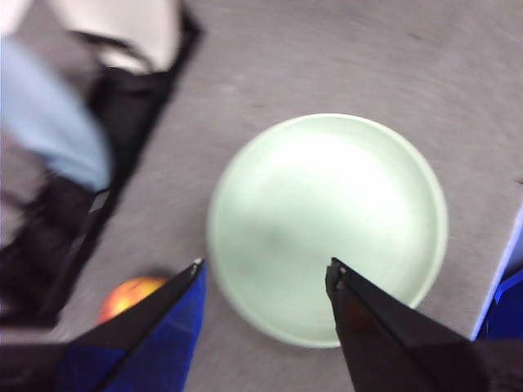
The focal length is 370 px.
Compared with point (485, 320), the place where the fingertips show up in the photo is higher.
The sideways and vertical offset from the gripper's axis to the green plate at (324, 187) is 5.3 cm right and 4.1 cm down.
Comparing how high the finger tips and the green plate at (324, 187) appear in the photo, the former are lower.
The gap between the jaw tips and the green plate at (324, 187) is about 22.4 cm.
